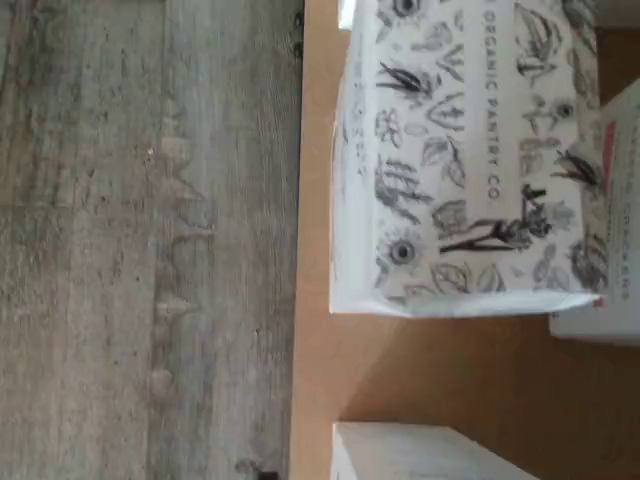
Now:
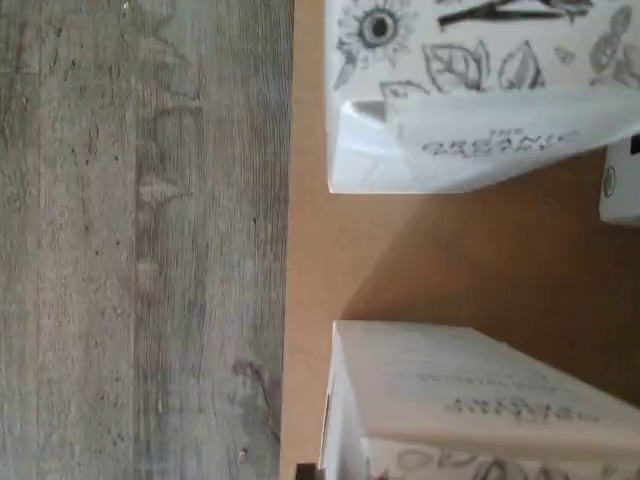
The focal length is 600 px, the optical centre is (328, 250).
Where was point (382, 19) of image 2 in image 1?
[404, 247]
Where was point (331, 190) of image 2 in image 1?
[331, 311]
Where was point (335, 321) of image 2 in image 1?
[335, 423]
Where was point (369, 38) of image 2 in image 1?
[396, 258]
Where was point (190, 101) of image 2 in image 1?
[204, 230]
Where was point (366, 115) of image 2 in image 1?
[393, 302]
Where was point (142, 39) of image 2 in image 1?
[164, 179]
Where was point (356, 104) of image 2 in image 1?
[389, 297]
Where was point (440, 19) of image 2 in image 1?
[440, 248]
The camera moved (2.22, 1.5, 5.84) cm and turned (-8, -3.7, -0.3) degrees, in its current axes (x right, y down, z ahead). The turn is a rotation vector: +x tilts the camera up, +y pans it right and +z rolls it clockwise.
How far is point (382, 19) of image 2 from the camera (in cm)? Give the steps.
In image 1: (404, 247)
Lens distortion: small
With the camera's turn undone = (404, 247) rotated by (8, 3.7, 0.3) degrees = (445, 163)
Disparity in y = 163 - 19 = 144 px
Pixels from centre = 163 - 250 = -87 px
Depth = (focal length * move down - pixels from centre * move ahead) / disparity = (600 * 1.5 - (-87) * 5.84) / 144 = (900 - (-508.08)) / 144 = 1408.08 / 144 = 9.8 cm
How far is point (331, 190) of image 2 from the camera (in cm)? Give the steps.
In image 1: (331, 311)
Lens distortion: small
With the camera's turn undone = (331, 311) rotated by (8, 3.7, 0.3) degrees = (370, 227)
Disparity in x = 370 - 331 = 39 px
Pixels from centre = 370 - 328 = 42 px
Depth = (focal length * move right - pixels from centre * move ahead) / disparity = (600 * 2.22 - 42 * 5.84) / 39 = (1332 - 245.28) / 39 = 1086.72 / 39 = 27.9 cm
